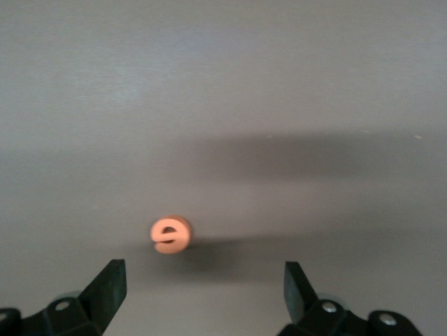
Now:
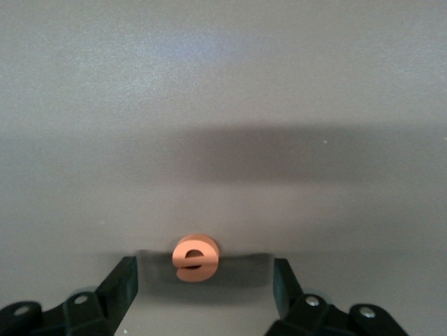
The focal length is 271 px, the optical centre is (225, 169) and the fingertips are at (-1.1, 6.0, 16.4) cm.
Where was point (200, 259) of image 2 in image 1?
[174, 234]
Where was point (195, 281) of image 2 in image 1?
[170, 253]
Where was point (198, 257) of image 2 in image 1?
[172, 233]
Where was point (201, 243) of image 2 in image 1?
[175, 221]
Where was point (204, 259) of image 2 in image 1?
[178, 235]
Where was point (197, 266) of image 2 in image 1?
[171, 240]
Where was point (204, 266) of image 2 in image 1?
[178, 240]
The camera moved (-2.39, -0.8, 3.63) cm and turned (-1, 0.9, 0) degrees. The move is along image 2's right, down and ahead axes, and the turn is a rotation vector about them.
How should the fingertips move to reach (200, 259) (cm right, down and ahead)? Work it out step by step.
Match in image 1: (174, 234)
Lens distortion: small
Without the rotation = (174, 234) rotated by (1, -0.9, 0) degrees = (170, 229)
Parallax in x = 170 - 200 = -30 px
Pixels from centre = 170 - 225 = -55 px
Depth = (focal length * move right - pixels from centre * move ahead) / parallax = (271 * (-2.39) - (-55) * 3.63) / (-30) = (-647.69 - (-199.65)) / (-30) = -448.04 / (-30) = 14.9 cm
Right of the camera = (x - centre x) * depth / focal length = (200 - 225) * 14.9 / 271 = -1.4 cm
Down from the camera = (y - centre y) * depth / focal length = (259 - 169) * 14.9 / 271 = 4.9 cm
From the fingertips = (right, down, depth) - fingertips = (-1.4, 4.9, 14.9) - (-1.1, 6.0, 16.4) = (-0.3, -1.1, -1.5) cm
Between the fingers? maybe
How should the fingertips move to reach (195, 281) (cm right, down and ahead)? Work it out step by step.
Match in image 1: (170, 253)
Lens distortion: small
Without the rotation = (170, 253) rotated by (1, -0.9, 0) degrees = (166, 248)
Parallax in y = 248 - 281 = -33 px
Pixels from centre = 248 - 169 = 79 px
Depth = (focal length * move down - pixels from centre * move ahead) / parallax = (271 * (-0.8) - 79 * 3.63) / (-33) = (-216.8 - 286.77) / (-33) = -503.57 / (-33) = 15.3 cm
Right of the camera = (x - centre x) * depth / focal length = (195 - 225) * 15.3 / 271 = -1.7 cm
Down from the camera = (y - centre y) * depth / focal length = (281 - 169) * 15.3 / 271 = 6.3 cm
From the fingertips = (right, down, depth) - fingertips = (-1.7, 6.3, 15.3) - (-1.1, 6.0, 16.4) = (-0.6, 0.3, -1.1) cm
Between the fingers? yes
